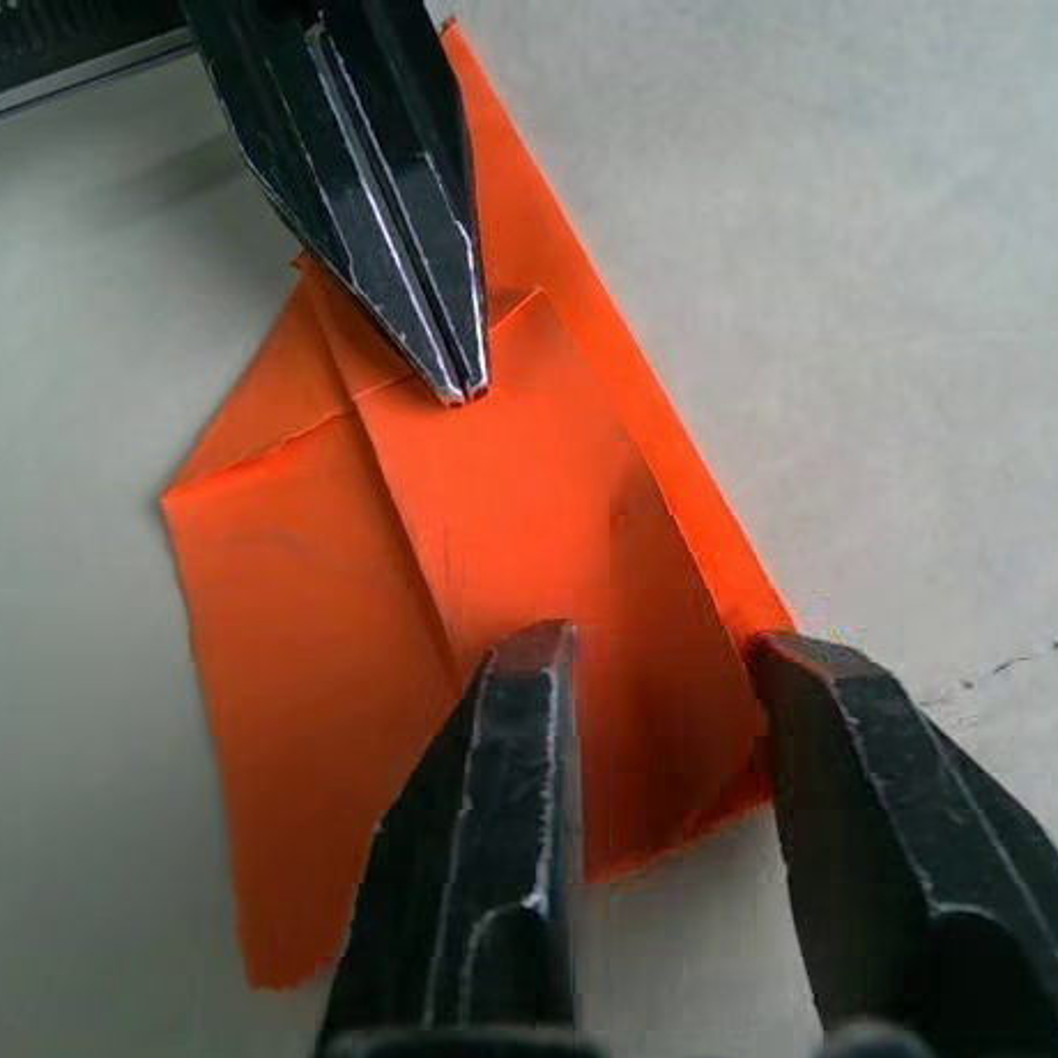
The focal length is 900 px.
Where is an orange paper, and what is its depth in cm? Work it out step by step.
Position in the image: (366, 534)
Endpoints: (193, 645), (656, 385)
Apparent size = √((656 − 193)² + (645 − 385)²) = 531 px
Real size ≈ 7.4 cm
Depth = focal length × real size ÷ apparent size = 900 × 7.4 ÷ 531 = 12.5 cm
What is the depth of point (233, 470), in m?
0.13
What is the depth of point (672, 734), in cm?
10.5
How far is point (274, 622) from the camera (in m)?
0.12
